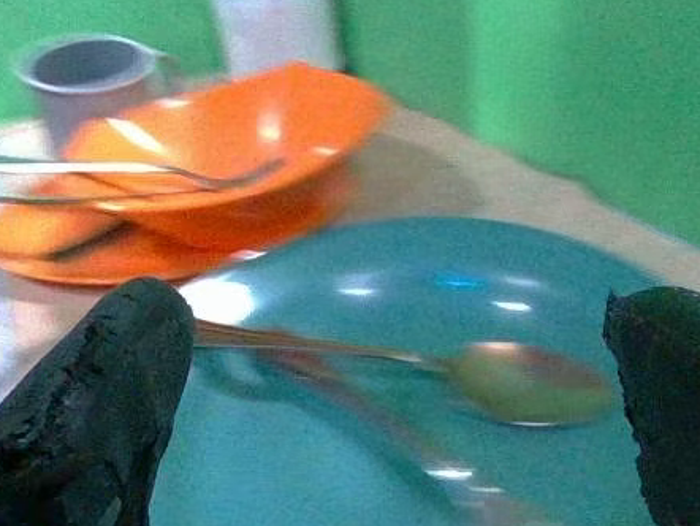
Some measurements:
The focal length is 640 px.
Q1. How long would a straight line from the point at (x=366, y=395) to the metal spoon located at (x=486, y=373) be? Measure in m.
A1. 0.046 m

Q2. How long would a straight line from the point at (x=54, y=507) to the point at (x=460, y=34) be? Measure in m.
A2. 0.401 m

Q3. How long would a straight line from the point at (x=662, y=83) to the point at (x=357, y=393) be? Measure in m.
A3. 0.198 m

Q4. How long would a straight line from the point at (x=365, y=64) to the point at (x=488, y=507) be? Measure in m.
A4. 0.417 m

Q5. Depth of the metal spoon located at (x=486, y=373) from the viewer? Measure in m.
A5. 0.238 m

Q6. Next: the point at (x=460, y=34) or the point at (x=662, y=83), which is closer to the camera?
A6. The point at (x=662, y=83)

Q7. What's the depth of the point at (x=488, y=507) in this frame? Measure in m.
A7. 0.201 m

